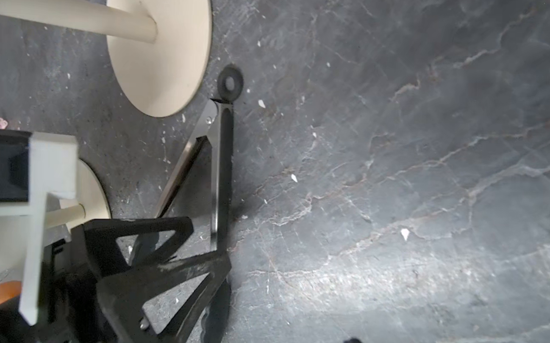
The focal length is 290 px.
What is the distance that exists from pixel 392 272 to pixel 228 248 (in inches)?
5.56

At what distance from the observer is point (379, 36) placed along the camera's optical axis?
169 millimetres

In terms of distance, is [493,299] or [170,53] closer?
[493,299]

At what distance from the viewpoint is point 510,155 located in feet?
0.483

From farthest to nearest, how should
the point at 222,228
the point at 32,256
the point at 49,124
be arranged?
the point at 49,124, the point at 222,228, the point at 32,256

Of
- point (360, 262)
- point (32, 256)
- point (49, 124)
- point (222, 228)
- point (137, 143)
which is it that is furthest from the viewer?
point (49, 124)

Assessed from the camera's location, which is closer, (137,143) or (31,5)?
(31,5)

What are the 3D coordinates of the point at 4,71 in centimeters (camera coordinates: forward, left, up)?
(45.5, 44.2, 15.2)

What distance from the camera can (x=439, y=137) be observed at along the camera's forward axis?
0.530 ft

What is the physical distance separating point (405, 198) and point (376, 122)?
1.82 inches

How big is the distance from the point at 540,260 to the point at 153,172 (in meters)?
0.307

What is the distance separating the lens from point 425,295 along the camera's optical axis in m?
0.178

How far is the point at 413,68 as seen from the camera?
163 millimetres

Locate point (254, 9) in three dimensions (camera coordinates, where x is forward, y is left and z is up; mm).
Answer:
(207, 15, 106)

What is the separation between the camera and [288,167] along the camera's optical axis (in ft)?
0.699

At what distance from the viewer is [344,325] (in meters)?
0.210

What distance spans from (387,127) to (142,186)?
0.846ft

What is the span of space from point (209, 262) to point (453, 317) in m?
0.157

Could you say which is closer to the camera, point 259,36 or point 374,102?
point 374,102

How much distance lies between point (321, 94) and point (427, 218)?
3.81 inches

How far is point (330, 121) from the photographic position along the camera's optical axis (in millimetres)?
191

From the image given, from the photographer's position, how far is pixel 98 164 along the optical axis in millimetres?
353

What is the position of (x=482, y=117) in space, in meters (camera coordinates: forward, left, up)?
(0.151, -0.105, 0.025)
